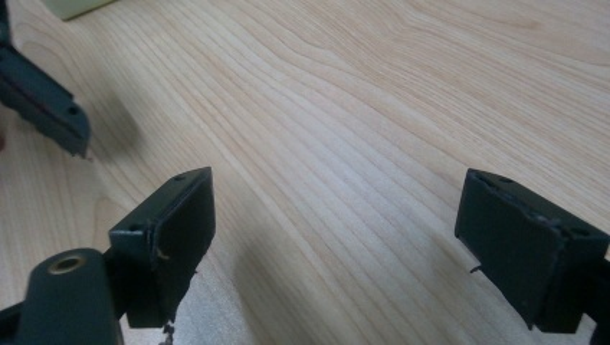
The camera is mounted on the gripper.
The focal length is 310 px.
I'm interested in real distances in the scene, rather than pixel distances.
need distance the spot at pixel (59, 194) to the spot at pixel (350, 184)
approximately 12.4 centimeters
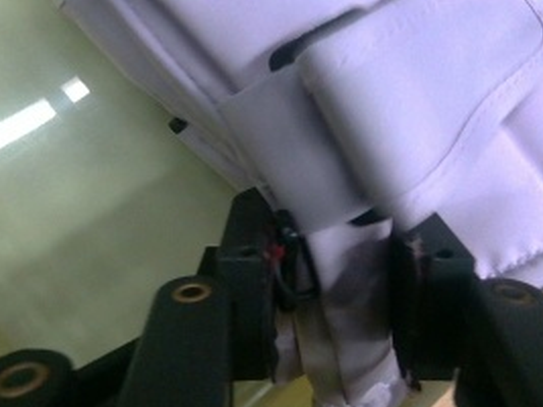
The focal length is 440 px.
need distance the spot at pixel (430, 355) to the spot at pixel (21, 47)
approximately 13.4 centimeters
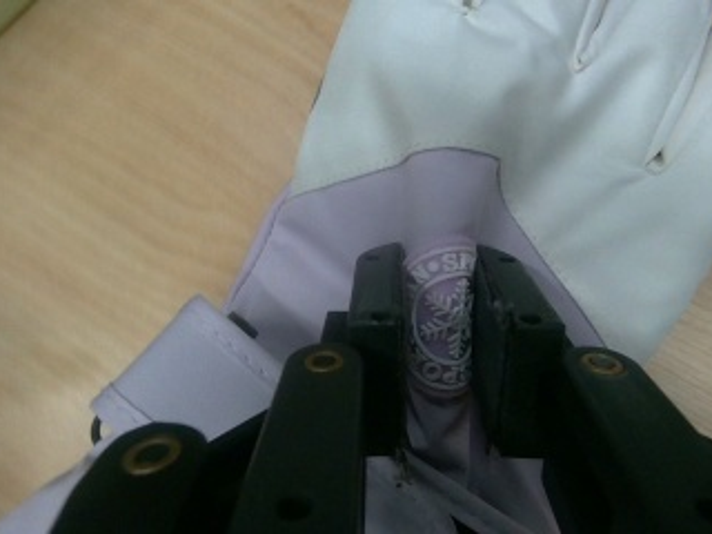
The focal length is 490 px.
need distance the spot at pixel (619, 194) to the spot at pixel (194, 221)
approximately 14.4 centimeters
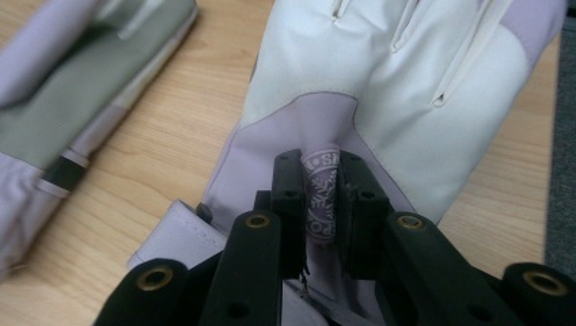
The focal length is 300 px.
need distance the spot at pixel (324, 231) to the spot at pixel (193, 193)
approximately 10.4 centimeters
